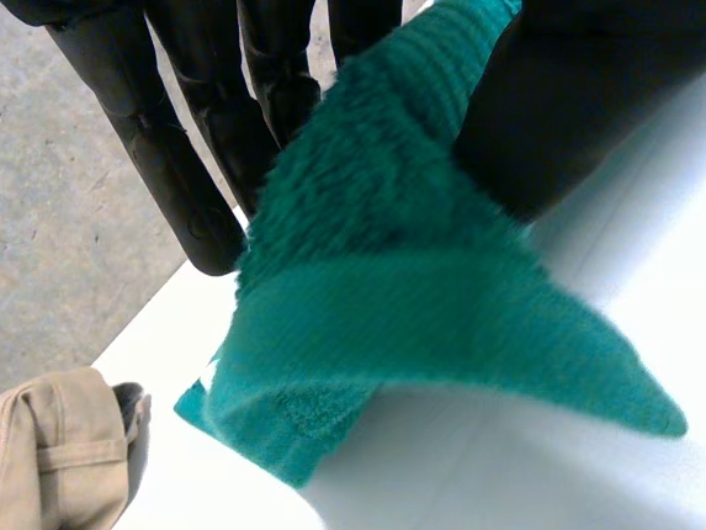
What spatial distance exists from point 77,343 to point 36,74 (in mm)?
321

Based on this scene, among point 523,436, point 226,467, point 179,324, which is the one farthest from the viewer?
point 179,324

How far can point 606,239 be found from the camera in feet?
0.672

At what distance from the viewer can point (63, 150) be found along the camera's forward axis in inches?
22.23

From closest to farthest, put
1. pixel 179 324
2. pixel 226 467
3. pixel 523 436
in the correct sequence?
pixel 523 436, pixel 226 467, pixel 179 324

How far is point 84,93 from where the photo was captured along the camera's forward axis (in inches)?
22.35

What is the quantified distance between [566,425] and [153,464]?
26.6 centimetres

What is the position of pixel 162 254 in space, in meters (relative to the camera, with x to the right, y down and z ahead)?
(-0.256, -0.014, 0.643)

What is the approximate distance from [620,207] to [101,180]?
577 mm

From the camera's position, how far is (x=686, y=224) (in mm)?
190

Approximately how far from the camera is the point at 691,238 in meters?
0.184

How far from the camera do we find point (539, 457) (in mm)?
161

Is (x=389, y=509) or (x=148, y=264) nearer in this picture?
(x=389, y=509)

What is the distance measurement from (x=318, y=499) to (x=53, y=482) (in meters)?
0.183

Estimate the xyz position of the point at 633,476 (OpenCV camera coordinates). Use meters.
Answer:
(0.083, 0.063, 0.143)

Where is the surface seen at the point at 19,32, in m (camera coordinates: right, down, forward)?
(-0.370, -0.258, 0.527)

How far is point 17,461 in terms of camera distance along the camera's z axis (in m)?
0.261

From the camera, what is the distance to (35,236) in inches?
22.02

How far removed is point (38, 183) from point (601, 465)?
0.622m

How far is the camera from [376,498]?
0.185 m

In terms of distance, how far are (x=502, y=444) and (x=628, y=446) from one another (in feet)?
0.131

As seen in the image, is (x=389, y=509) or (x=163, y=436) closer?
(x=389, y=509)

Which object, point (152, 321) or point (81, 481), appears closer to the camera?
point (81, 481)
